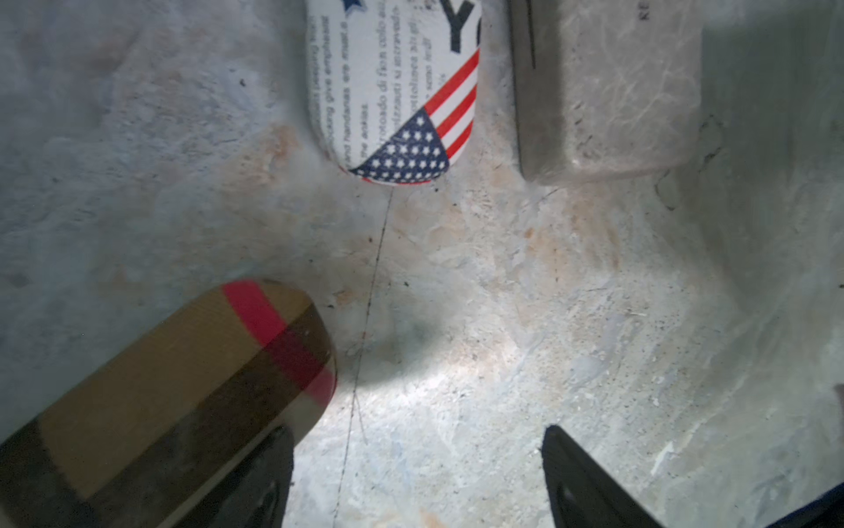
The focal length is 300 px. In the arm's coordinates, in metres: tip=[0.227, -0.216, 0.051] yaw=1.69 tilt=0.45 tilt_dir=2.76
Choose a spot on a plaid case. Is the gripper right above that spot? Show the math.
Plaid case: pixel (182, 388)
Going straight down, the gripper lands at: (395, 379)
Gap right in the picture ~ -0.074 m
Gap up in the picture ~ 0.015 m, ignoring height (the point only appears below the landing spot because of the viewpoint)
Picture right, in the arm's axes = (cos(yaw), sin(yaw)) = (cos(1.69), sin(1.69)) = (-0.119, 0.993)
Picture up, in the arm's axes = (-sin(yaw), cos(yaw)) = (-0.993, -0.119)
Move = gap right * picture right + gap up * picture up = -0.074 * (-0.119, 0.993) + 0.015 * (-0.993, -0.119) = (-0.006, -0.075) m
Goal = tip + move = (0.227, -0.216) + (-0.006, -0.075) = (0.221, -0.291) m
Length of the move = sqrt((-0.006)**2 + (-0.075)**2) = 0.075 m
Lined up (within 0.02 m)? 0.075 >= 0.02, so no
